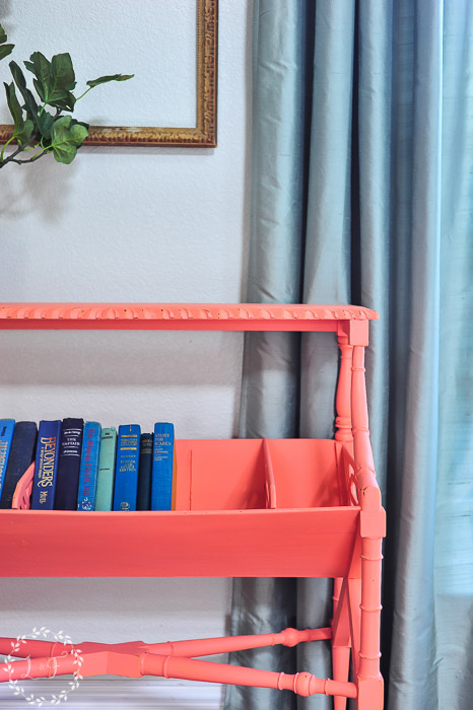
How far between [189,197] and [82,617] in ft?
3.14

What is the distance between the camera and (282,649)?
125 cm

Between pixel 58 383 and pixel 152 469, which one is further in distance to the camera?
pixel 58 383

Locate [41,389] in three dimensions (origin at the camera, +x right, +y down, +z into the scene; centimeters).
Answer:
(-43, 8, 129)

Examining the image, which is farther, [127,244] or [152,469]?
[127,244]

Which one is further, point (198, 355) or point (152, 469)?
point (198, 355)

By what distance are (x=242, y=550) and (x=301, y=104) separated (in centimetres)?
87

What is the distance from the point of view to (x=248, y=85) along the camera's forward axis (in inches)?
48.6

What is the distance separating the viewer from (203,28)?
1.21 m

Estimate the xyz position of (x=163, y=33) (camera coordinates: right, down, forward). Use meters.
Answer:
(-0.15, -0.66, 1.22)

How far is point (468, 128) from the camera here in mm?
1181

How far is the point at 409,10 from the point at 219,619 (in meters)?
1.34

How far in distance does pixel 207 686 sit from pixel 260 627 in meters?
0.21

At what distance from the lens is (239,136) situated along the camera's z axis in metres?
1.24

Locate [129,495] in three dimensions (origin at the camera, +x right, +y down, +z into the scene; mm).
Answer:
(-182, 239, 1004)

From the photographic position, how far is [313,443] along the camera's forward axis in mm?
1164

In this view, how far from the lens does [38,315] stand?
930 mm

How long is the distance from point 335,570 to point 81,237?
83cm

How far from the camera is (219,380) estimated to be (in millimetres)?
1295

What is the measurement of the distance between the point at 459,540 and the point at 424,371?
392mm

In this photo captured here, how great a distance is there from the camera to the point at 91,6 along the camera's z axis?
121 centimetres
